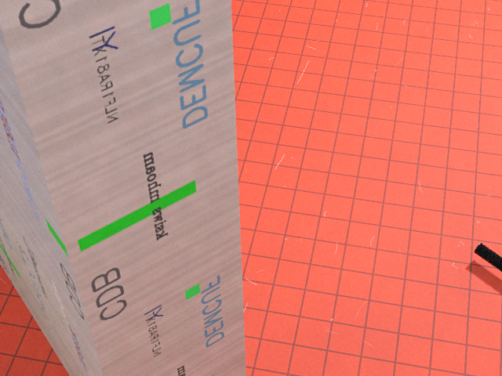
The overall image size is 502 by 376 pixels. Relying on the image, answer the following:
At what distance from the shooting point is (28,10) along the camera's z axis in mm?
175

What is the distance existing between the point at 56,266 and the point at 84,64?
0.284 feet

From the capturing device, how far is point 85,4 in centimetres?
18.2

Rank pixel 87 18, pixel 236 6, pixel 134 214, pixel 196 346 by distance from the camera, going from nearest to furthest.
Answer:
pixel 87 18, pixel 134 214, pixel 196 346, pixel 236 6

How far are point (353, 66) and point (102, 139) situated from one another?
0.310 metres

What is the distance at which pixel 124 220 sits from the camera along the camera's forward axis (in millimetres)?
235

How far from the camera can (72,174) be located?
212 mm

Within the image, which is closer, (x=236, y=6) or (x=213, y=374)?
(x=213, y=374)

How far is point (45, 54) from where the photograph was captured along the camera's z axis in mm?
184

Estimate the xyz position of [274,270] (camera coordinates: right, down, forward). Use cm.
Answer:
(1.1, 3.9, 40.7)

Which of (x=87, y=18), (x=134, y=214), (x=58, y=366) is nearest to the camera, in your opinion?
(x=87, y=18)

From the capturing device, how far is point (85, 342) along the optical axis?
0.922 feet

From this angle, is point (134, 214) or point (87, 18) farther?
point (134, 214)

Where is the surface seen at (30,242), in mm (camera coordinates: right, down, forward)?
(-72, 18, 284)

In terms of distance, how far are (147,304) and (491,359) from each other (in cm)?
17.6

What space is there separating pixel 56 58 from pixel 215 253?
104 millimetres

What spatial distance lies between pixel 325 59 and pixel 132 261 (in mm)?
284

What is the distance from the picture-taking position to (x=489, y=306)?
392mm

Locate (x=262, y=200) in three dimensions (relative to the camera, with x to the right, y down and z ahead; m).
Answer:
(0.006, 0.006, 0.435)

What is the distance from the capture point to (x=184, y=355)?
0.303m

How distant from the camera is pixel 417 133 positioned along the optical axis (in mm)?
464

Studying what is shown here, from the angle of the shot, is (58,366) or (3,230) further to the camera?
(58,366)

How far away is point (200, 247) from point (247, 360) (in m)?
0.124
